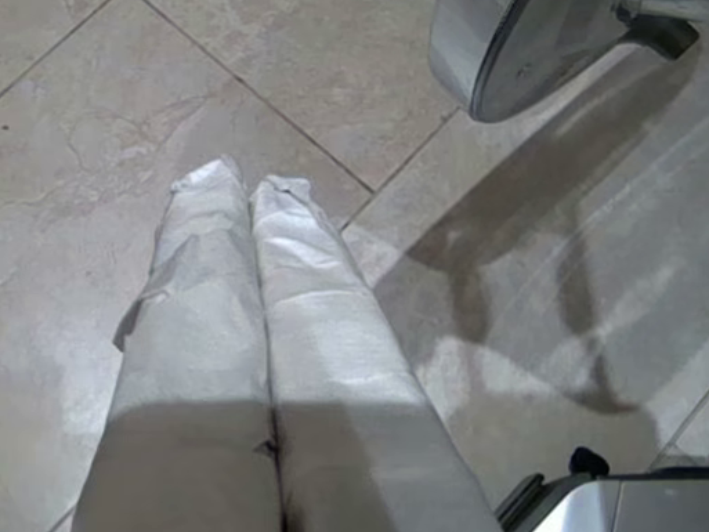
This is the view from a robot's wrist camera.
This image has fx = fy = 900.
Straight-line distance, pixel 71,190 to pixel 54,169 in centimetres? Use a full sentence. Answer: The vector from pixel 71,190 to pixel 54,169 has a length of 2.8 cm.
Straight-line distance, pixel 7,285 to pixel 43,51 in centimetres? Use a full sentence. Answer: The vector from pixel 7,285 to pixel 43,51 has a length of 24.6 cm.
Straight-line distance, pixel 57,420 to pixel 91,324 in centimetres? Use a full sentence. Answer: The vector from pixel 57,420 to pixel 91,324 has a length of 9.2 cm.
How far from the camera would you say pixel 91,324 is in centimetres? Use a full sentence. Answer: The range from the camera to pixel 91,324 is 79.4 cm.
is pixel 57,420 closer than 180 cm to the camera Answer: Yep
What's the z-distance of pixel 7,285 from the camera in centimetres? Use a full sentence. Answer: The distance from the camera to pixel 7,285 is 78.9 cm.
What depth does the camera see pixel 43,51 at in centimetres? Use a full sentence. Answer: Pixel 43,51 is at a depth of 86.2 cm.
